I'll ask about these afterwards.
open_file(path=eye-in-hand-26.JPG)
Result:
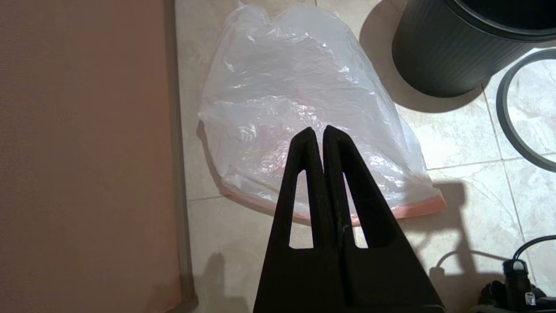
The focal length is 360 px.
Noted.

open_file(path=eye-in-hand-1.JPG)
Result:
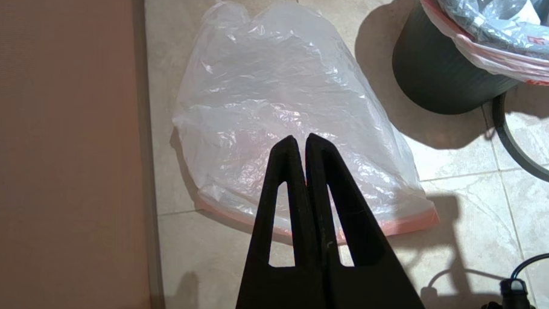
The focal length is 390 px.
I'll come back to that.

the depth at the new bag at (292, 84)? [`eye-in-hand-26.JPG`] Roughly 0.559 metres.
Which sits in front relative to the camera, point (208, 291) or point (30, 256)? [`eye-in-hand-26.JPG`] Point (30, 256).
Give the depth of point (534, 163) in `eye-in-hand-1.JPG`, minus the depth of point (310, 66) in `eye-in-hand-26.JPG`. 0.152 metres.
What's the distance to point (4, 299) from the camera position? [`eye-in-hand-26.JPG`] Roughly 0.261 metres.
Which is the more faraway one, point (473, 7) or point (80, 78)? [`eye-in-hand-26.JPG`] Point (473, 7).
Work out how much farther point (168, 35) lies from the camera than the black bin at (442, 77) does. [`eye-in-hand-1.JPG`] Roughly 0.148 metres.
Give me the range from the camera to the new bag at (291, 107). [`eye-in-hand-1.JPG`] Roughly 0.569 metres.
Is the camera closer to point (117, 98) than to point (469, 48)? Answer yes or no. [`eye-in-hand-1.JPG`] No.
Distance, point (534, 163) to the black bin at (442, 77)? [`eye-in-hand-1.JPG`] Roughly 0.261 metres.
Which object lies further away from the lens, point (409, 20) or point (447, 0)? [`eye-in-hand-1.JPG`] Point (409, 20).
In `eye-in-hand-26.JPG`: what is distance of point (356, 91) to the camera Roughly 0.564 metres.
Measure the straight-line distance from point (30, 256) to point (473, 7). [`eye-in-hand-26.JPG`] Roughly 0.805 metres.
